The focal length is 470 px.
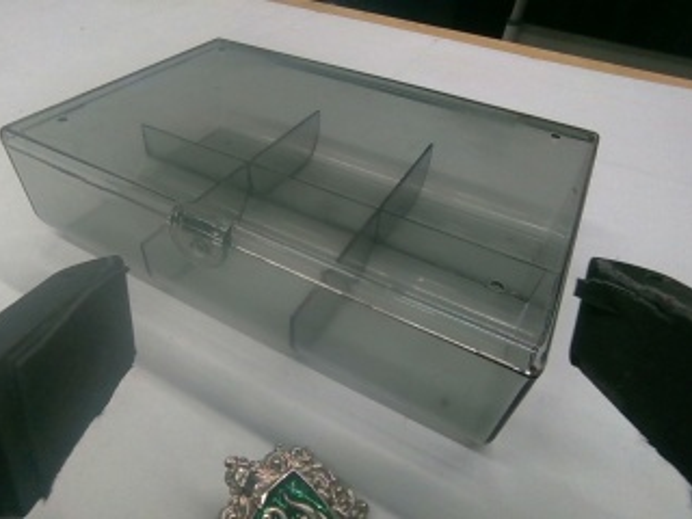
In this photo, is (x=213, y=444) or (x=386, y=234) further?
(x=386, y=234)

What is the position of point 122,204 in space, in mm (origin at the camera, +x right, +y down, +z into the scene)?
(-69, -17, 141)

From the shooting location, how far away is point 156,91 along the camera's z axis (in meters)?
0.203

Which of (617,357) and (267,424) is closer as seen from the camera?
(617,357)

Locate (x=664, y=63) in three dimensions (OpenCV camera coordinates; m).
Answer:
(0.884, -0.545, 1.364)

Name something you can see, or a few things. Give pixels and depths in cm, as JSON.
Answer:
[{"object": "box", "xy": [310, 217], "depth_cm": 21.2}, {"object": "silver-green badge", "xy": [293, 489], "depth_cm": 11.2}]

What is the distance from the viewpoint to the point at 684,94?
1.208 ft

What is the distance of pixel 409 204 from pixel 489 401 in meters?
0.112

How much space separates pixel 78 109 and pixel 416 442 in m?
0.167

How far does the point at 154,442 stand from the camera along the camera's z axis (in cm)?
12.9

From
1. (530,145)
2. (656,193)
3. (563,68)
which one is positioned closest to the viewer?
(530,145)

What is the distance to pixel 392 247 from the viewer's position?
198 millimetres

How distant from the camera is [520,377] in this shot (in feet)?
0.348

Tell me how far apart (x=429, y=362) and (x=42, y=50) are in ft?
1.212

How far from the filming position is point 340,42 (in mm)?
390

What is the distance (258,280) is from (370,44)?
12.67 inches

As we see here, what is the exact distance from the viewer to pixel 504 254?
20.2 centimetres

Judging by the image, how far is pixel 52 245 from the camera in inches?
7.17
